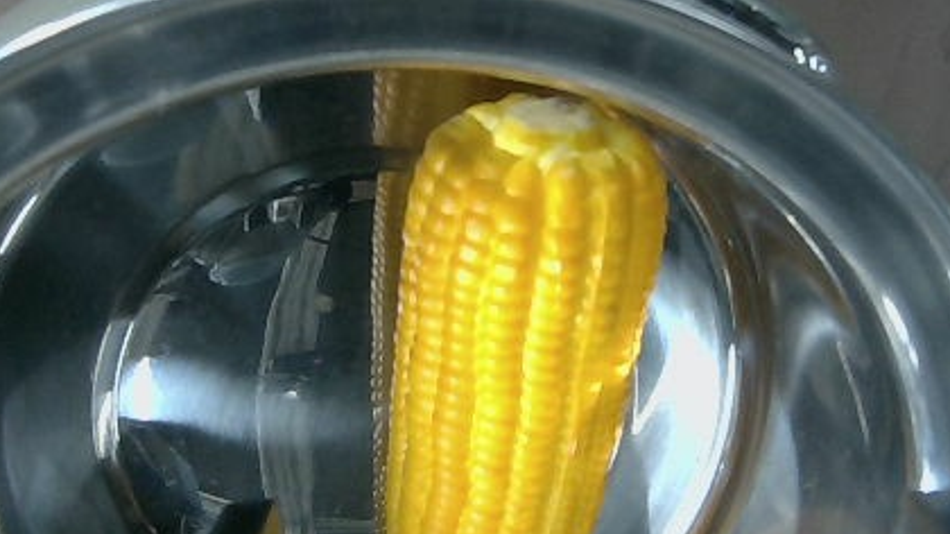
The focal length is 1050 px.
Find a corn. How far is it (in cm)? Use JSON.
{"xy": [537, 193], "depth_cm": 18.5}
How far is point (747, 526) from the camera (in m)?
0.255
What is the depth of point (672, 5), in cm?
15.6
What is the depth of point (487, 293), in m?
0.192
